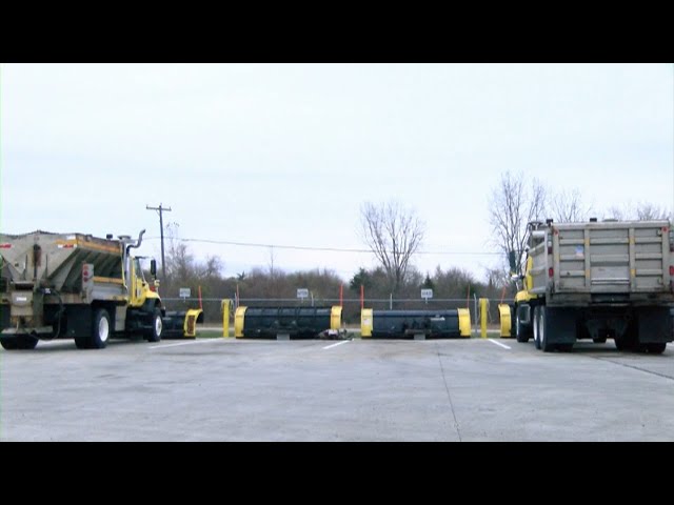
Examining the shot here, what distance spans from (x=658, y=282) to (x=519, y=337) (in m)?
7.66

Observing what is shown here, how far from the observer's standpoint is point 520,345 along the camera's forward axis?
2370 centimetres

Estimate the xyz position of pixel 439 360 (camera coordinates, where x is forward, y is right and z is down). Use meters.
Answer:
(17.58, 2.34, 2.46)

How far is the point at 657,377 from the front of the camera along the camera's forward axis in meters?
13.6

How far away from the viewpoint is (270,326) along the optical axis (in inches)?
1135

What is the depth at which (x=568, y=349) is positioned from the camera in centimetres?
2019

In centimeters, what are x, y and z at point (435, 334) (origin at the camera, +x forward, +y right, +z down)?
(2797, 356, 295)

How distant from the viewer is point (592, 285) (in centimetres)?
1798

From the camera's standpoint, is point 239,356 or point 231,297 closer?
point 239,356

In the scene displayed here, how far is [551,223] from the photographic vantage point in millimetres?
18859

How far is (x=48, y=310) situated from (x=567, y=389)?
1495 centimetres

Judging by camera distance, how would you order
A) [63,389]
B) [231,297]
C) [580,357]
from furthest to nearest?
[231,297] > [580,357] > [63,389]

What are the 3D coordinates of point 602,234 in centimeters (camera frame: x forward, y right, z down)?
(1817, 625, -43)

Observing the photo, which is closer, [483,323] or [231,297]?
[483,323]

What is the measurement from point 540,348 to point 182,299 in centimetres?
2358

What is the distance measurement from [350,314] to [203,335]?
11356mm

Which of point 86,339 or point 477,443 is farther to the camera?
point 86,339

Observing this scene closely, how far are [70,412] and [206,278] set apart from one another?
49.2 metres

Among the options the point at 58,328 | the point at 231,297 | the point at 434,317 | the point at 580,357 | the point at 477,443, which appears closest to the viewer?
the point at 477,443

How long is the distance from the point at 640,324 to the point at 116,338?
57.7ft

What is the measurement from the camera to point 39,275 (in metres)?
20.9

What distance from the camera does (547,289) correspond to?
1830 centimetres

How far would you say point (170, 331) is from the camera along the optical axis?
29.8m
